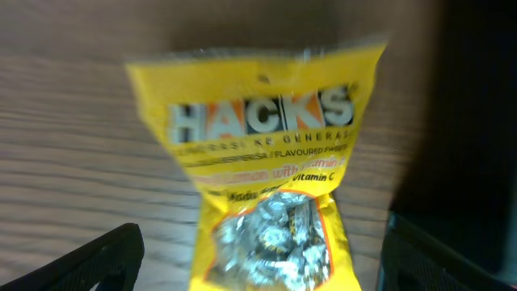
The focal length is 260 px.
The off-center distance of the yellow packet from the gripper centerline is 3 mm to the left.
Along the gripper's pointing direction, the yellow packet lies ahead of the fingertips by 46 mm.
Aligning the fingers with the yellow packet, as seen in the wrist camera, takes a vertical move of 31 mm up.
